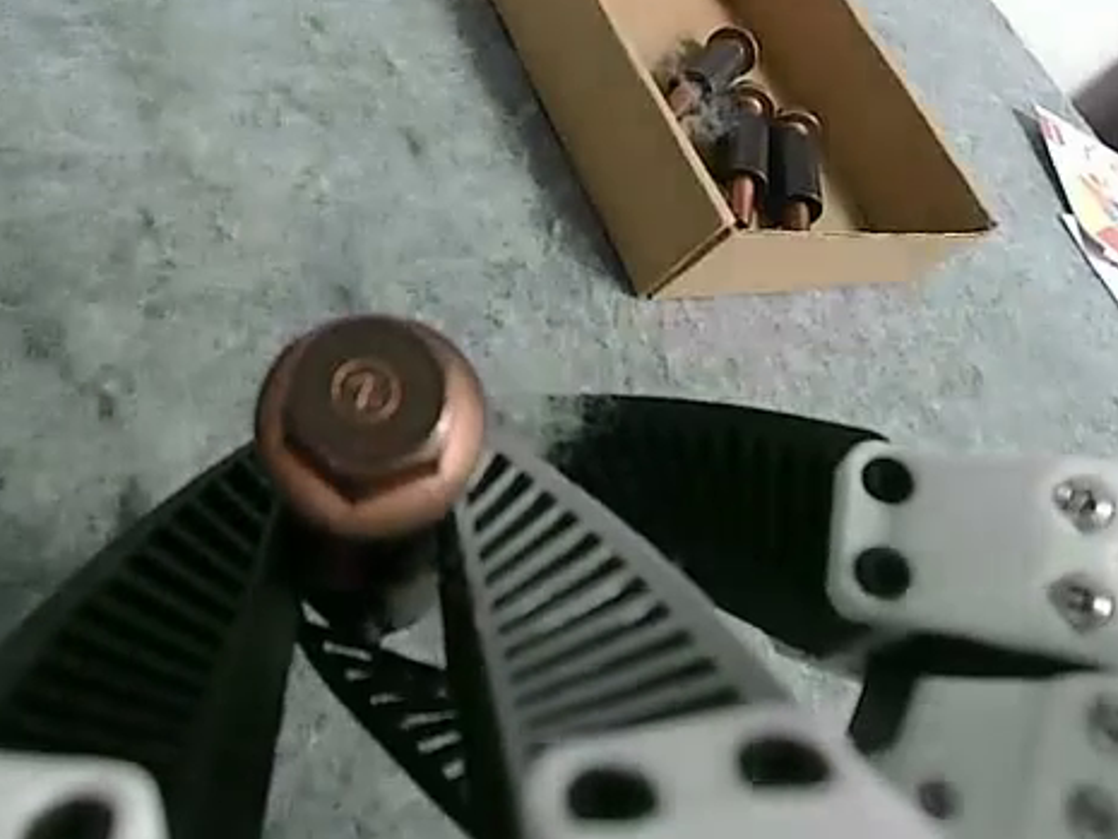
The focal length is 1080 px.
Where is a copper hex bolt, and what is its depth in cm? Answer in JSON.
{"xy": [371, 407], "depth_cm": 10.6}
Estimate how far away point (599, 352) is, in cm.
29.0
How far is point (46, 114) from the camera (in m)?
0.246
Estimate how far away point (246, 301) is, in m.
0.245
